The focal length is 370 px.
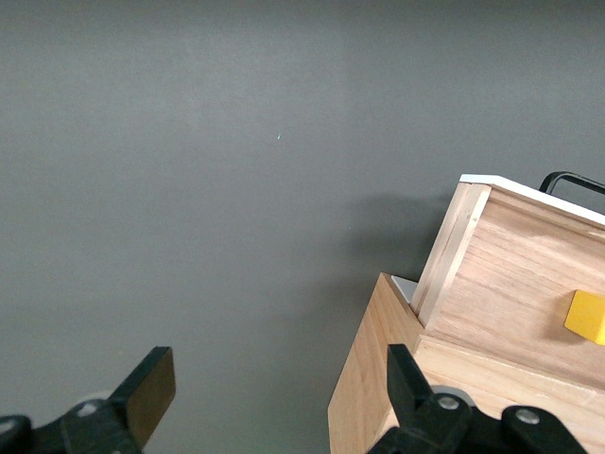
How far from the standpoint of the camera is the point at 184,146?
0.523 metres

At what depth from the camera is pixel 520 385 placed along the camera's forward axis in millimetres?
360

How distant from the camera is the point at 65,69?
503mm

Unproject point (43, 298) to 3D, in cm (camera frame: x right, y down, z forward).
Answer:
(-41.5, 10.7, 57.6)

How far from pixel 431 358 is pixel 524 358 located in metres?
0.186

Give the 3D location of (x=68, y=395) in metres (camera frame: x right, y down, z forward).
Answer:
(-0.401, 0.279, 0.614)

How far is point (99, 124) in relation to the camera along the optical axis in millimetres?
518

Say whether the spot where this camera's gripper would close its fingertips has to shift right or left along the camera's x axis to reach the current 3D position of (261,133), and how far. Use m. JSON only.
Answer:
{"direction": "left", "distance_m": 0.052}

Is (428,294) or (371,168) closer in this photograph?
(428,294)

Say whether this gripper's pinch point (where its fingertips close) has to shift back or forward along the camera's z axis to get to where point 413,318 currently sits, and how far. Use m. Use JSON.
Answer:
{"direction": "forward", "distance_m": 0.244}

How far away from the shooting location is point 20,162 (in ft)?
1.741

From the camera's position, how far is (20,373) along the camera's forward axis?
606mm

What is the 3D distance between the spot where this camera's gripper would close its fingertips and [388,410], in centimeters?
26.8

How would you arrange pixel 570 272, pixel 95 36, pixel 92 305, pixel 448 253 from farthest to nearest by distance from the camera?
1. pixel 92 305
2. pixel 95 36
3. pixel 570 272
4. pixel 448 253

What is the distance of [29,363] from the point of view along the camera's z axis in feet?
1.974

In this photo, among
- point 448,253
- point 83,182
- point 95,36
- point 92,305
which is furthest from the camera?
point 92,305

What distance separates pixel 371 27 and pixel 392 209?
24.9 centimetres

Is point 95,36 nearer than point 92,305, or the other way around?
point 95,36

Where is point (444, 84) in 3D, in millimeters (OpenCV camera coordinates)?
(192, -202, 501)

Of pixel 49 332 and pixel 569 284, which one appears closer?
pixel 569 284

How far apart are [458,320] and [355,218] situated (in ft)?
0.640

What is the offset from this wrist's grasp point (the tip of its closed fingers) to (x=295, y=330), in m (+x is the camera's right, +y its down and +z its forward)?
(-0.006, 0.096, 0.419)

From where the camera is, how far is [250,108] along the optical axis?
511mm

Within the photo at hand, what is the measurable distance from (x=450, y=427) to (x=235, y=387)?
1.880 ft

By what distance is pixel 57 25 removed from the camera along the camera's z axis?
0.491 m

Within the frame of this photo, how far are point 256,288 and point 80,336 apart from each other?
11.86 inches

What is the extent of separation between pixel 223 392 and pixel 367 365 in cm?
26.7
